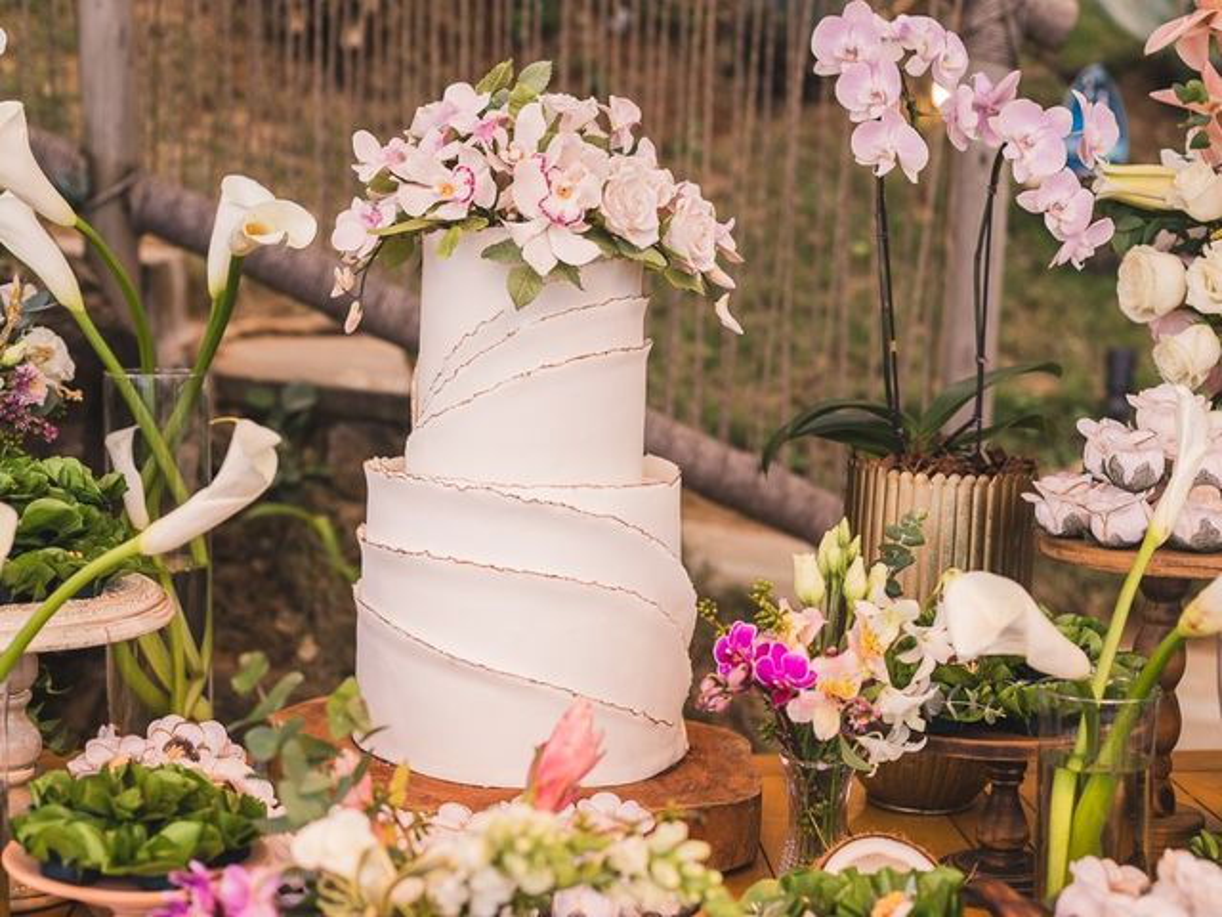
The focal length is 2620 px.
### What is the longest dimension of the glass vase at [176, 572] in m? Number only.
0.24

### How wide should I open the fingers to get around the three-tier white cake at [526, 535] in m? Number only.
0.21

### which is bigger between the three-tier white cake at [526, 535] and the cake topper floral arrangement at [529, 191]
three-tier white cake

